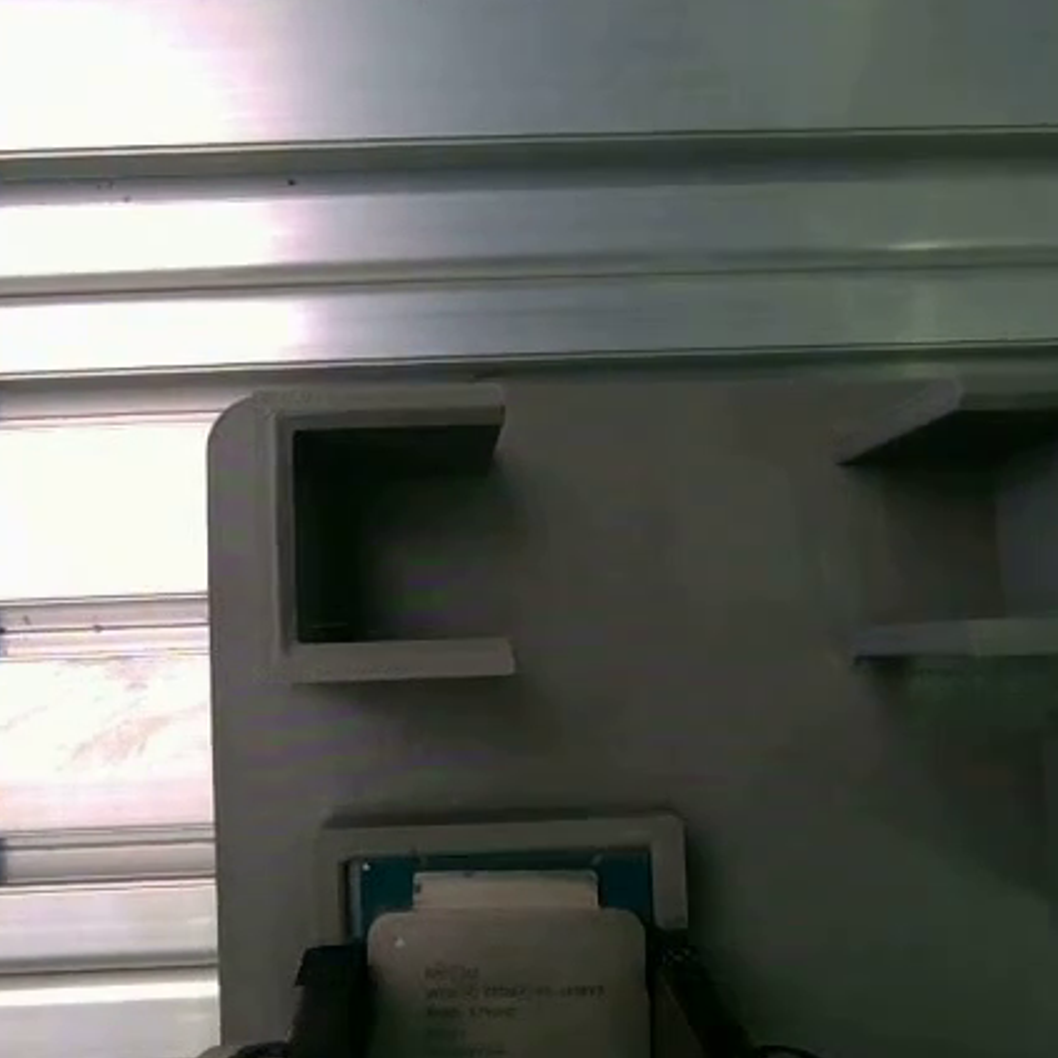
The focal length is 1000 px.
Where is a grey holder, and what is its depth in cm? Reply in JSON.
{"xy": [1039, 511], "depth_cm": 15.8}
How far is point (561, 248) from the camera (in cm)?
17.8
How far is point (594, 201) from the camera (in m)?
0.178
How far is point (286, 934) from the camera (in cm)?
16.4
